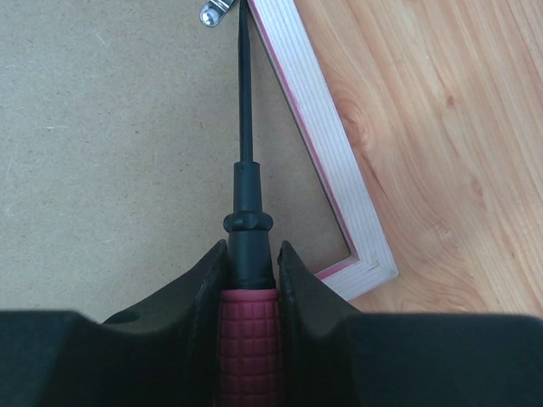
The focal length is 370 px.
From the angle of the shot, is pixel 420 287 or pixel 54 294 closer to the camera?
pixel 54 294

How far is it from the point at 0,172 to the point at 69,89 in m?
0.040

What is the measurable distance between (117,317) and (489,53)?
0.189 metres

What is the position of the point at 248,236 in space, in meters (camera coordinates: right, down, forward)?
(-0.007, 0.010, 0.113)

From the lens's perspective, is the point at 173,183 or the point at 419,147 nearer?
the point at 173,183

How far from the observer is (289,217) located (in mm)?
162

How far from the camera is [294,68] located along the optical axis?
0.497 feet

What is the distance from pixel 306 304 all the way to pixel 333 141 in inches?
3.70

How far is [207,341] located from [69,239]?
81 millimetres

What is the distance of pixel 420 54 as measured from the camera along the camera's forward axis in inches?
6.54

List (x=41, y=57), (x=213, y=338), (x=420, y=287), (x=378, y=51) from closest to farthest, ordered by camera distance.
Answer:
(x=213, y=338) → (x=41, y=57) → (x=378, y=51) → (x=420, y=287)

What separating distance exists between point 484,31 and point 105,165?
17.6cm

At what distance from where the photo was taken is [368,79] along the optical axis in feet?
0.538

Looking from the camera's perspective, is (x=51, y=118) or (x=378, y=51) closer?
(x=51, y=118)

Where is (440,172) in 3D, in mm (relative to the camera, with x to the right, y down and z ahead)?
(80, -15, 176)

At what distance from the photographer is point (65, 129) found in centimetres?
13.8

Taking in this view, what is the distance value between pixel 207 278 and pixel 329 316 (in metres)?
0.040

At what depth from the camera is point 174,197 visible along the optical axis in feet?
0.483

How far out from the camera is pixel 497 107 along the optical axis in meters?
0.176

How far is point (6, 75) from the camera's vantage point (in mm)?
133

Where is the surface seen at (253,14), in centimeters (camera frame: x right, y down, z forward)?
(-0.7, -7.5, 14.6)

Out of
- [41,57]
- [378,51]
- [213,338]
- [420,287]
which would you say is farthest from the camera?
[420,287]

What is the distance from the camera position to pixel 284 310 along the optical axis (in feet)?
0.318
